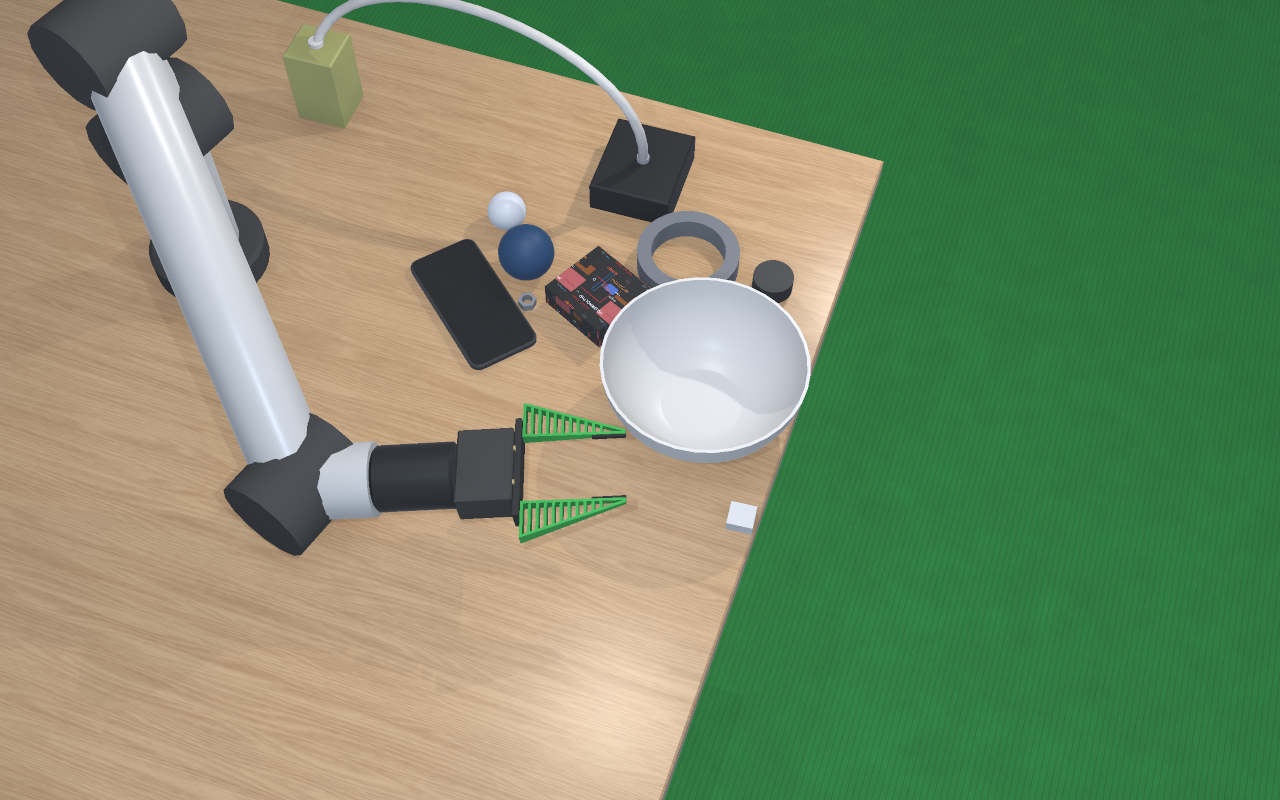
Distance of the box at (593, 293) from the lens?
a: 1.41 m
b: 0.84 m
a
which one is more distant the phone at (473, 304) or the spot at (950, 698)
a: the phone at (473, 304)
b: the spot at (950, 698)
b
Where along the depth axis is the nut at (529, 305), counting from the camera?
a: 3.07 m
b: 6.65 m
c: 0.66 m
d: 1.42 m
d
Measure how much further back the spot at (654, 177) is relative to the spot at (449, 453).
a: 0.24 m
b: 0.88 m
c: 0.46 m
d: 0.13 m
a
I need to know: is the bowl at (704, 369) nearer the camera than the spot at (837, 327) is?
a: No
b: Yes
b
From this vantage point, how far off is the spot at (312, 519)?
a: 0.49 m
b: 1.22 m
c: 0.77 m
b
